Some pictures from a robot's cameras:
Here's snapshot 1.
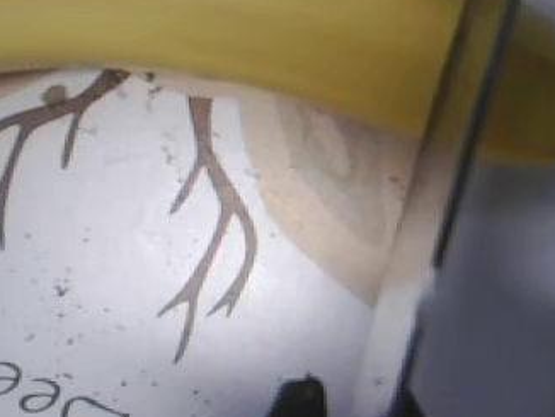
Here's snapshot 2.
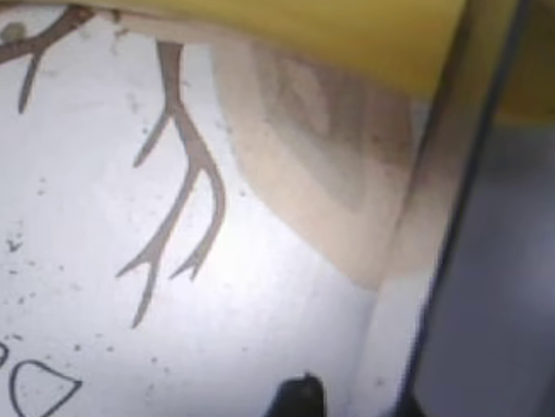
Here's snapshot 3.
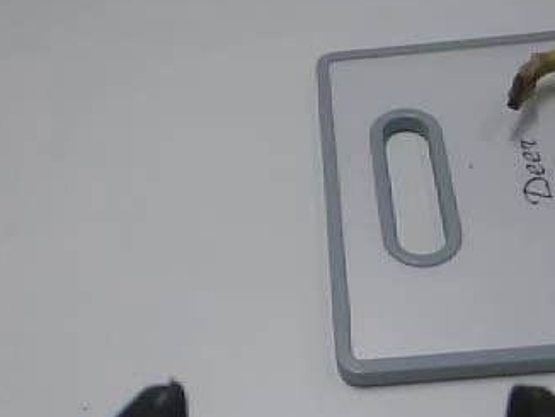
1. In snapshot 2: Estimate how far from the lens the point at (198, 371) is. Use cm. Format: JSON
{"result_cm": 17.6}
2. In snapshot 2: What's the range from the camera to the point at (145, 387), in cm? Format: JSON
{"result_cm": 17.8}
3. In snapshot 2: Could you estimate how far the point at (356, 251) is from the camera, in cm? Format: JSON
{"result_cm": 17.1}
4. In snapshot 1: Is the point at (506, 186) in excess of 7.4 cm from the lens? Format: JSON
{"result": true}
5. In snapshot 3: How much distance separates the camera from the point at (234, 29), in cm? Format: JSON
{"result_cm": 56.2}
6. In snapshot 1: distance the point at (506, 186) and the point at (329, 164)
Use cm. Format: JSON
{"result_cm": 3.9}
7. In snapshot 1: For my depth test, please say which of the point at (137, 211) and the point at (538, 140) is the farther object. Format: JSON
{"result": "point at (137, 211)"}
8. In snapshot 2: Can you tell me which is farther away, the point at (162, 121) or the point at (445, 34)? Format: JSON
{"result": "point at (162, 121)"}
